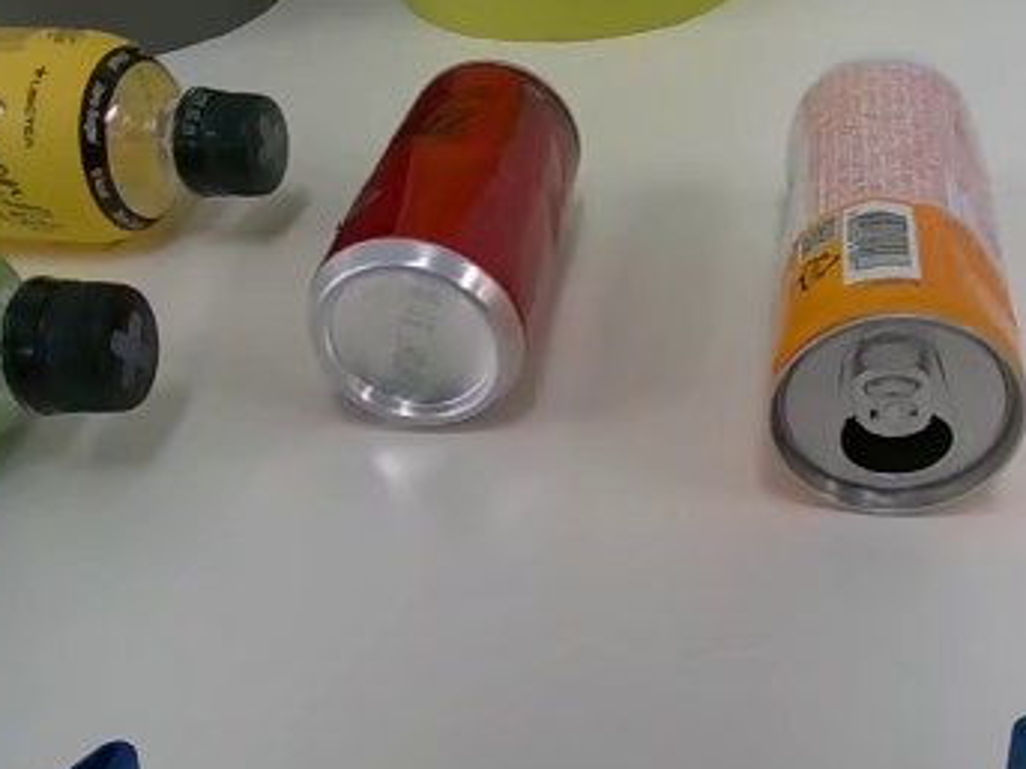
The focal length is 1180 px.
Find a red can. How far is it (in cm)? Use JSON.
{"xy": [447, 237], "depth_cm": 25.9}
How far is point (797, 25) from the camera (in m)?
0.476
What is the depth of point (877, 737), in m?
0.214
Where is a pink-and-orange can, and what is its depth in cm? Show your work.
Position in the image: (889, 291)
Edge pixels: (779, 287), (1006, 287)
Size in pixels = 1006 - 779 = 227 px
Real size ~ 4.7 cm
Depth = focal length * real size / size in pixels = 1180 * 4.7 / 227 = 24.4 cm
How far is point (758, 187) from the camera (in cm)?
37.5
